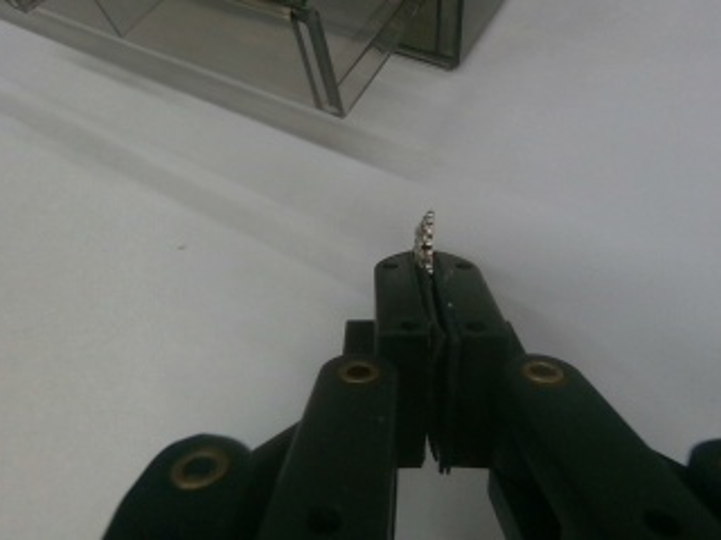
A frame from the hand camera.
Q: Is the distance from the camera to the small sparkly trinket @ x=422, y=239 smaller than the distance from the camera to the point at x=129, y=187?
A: Yes
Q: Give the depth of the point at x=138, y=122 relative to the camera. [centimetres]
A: 18.1 cm
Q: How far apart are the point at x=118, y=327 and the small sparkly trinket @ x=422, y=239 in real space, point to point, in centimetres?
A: 9.4 cm
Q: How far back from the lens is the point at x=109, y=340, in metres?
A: 0.140 m
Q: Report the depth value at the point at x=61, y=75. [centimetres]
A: 19.9 cm
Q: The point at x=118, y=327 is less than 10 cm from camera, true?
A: No
